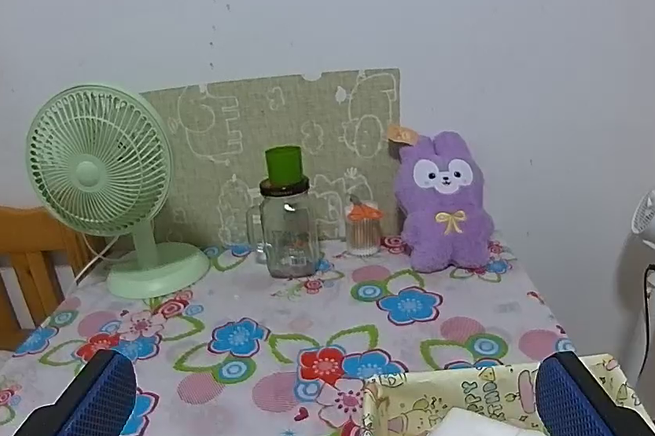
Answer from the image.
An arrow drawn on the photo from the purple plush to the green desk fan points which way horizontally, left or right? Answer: left
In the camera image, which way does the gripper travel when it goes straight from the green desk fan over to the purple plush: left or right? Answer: right
